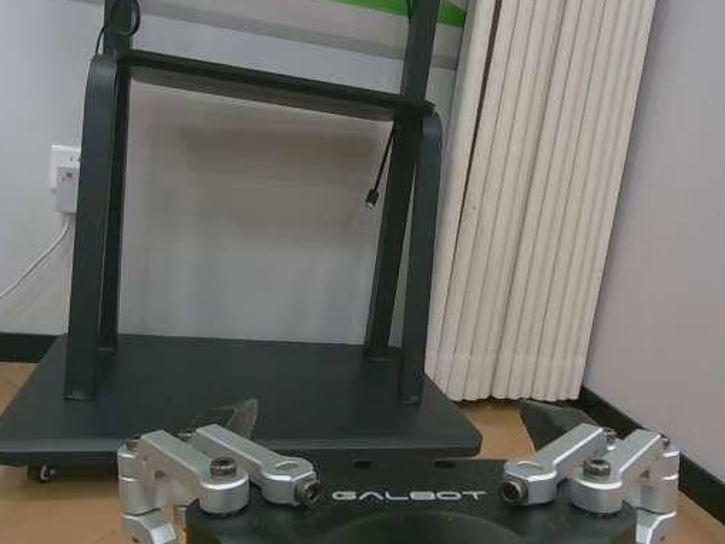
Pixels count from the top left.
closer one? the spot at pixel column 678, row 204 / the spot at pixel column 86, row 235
the spot at pixel column 86, row 235
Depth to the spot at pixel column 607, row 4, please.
approximately 41.3 in
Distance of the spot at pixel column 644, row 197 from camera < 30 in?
no
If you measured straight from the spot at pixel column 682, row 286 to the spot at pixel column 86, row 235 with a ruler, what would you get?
approximately 39.9 in
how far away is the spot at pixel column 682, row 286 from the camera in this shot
approximately 40.0 in
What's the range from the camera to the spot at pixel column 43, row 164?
approximately 40.4 in
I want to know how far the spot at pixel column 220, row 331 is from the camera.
approximately 45.4 in
